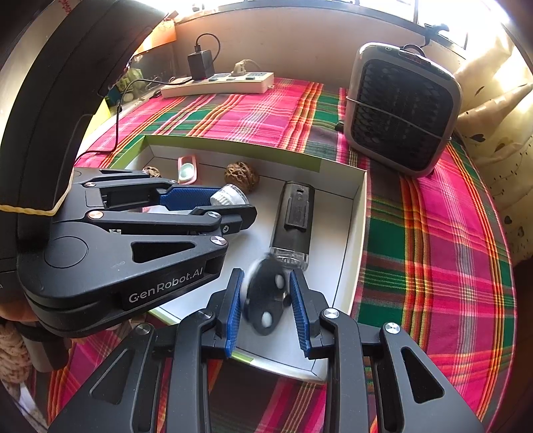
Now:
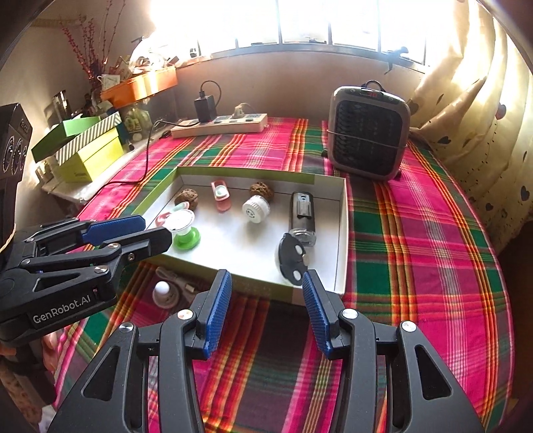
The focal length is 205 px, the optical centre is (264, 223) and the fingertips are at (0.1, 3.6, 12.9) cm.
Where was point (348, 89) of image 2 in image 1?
[382, 46]
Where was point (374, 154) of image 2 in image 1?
[408, 140]
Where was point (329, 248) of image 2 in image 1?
[329, 273]
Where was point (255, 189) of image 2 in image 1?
[231, 172]
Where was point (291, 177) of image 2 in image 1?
[289, 158]
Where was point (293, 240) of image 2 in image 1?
[274, 265]
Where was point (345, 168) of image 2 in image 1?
[365, 151]
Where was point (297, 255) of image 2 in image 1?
[275, 289]
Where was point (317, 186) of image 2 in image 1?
[324, 175]
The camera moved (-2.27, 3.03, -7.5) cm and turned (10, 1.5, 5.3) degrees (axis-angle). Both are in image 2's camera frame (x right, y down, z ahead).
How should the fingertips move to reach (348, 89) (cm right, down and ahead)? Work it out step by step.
Same point in image 1: (382, 46)
Lens distortion: too large to triangulate
Depth by eye ≈ 21.4 cm
Right of the camera ≈ 11.2 cm
Down from the camera ≈ -17.9 cm
From the fingertips = (right, down, depth) - fingertips = (11.2, -17.9, 21.4) - (0.1, 3.6, 12.9) = (11.1, -21.5, 8.5) cm
If I closed now, would that point be between the fingertips? no
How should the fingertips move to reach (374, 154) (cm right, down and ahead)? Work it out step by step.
Same point in image 1: (408, 140)
Lens distortion: too large to triangulate
Depth by eye ≈ 24.3 cm
Right of the camera ≈ 15.2 cm
Down from the camera ≈ -9.5 cm
From the fingertips = (right, down, depth) - fingertips = (15.2, -9.5, 24.3) - (0.1, 3.6, 12.9) = (15.1, -13.1, 11.4) cm
If I closed now, would that point be between the fingertips? no
